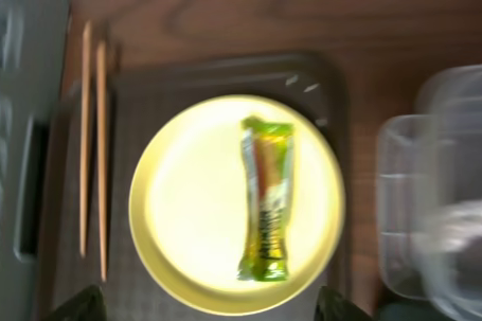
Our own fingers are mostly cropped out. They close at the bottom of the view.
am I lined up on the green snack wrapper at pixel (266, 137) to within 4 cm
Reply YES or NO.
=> NO
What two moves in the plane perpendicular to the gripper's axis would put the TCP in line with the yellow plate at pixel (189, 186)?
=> 1.7 cm left and 6.2 cm down
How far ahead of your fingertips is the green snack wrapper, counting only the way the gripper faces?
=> 21.5 cm
